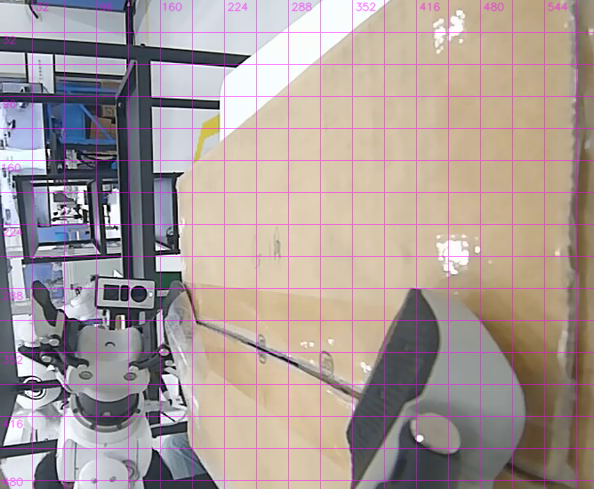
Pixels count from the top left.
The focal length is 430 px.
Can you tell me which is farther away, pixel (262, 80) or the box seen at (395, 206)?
Pixel (262, 80).
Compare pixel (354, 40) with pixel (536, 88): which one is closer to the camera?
Pixel (536, 88).
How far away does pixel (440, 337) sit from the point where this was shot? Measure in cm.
About 9.0 centimeters.
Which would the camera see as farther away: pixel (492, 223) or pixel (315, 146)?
Pixel (315, 146).
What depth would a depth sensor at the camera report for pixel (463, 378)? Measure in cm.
About 8.5 centimeters.
